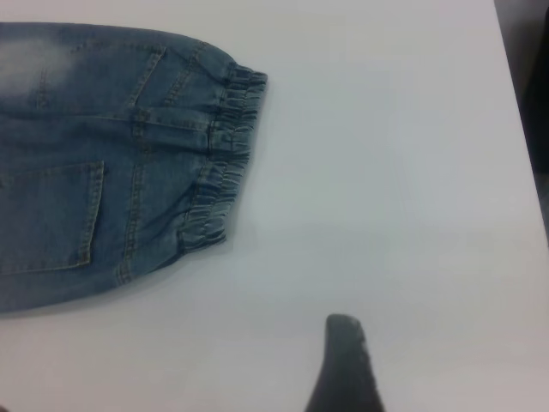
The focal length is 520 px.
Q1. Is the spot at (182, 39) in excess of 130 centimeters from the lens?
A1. No.

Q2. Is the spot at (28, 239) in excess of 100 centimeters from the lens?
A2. No.

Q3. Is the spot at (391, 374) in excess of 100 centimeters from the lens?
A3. No.

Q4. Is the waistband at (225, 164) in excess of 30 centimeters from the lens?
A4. Yes.

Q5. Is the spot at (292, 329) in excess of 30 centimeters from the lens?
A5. Yes.

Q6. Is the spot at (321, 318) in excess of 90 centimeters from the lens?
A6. No.

